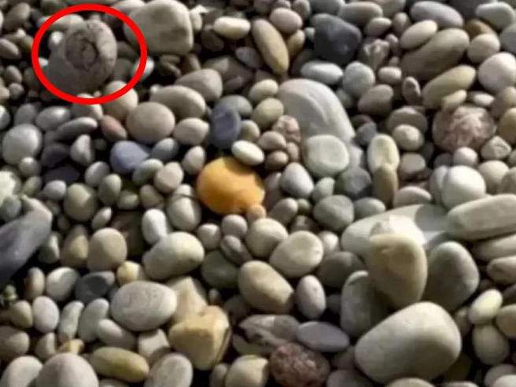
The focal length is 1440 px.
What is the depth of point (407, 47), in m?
0.95
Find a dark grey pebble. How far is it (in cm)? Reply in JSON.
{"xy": [336, 39], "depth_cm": 95.6}
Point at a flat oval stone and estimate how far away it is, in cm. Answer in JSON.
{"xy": [412, 212], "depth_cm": 87.8}
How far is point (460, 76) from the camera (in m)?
0.93
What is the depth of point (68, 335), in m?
0.84
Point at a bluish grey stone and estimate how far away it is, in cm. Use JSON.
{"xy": [315, 108], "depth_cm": 92.7}
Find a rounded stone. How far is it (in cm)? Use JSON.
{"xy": [408, 340], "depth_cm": 79.6}
